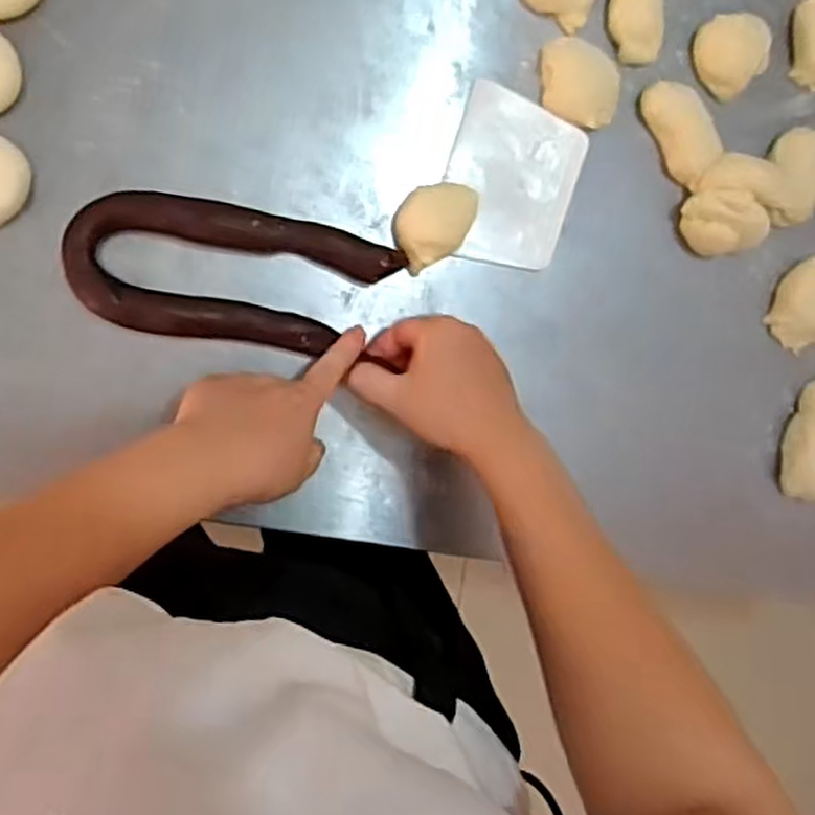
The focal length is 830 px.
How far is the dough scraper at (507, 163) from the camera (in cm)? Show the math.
Edge pixels: (531, 101), (478, 261)
Real size: about 12.5 cm
Size in pixels = sqrt((531 - 478)^2 + (261 - 101)^2) = 169 px
Distance = focal length * real size / size in pixels = 830 * 12.5 / 169 = 61.4 cm
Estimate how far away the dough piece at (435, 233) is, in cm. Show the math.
Edge pixels: (420, 186), (420, 272)
Real size: about 6.1 cm
Size in pixels = 272 - 186 = 86 px
Distance = focal length * real size / size in pixels = 830 * 6.1 / 86 = 58.9 cm
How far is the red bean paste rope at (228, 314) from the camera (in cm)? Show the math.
Edge pixels: (70, 220), (401, 269)
Real size: about 23.2 cm
Size in pixels = sqrt((401 - 70)^2 + (269 - 220)^2) = 335 px
Distance = focal length * real size / size in pixels = 830 * 23.2 / 335 = 57.5 cm
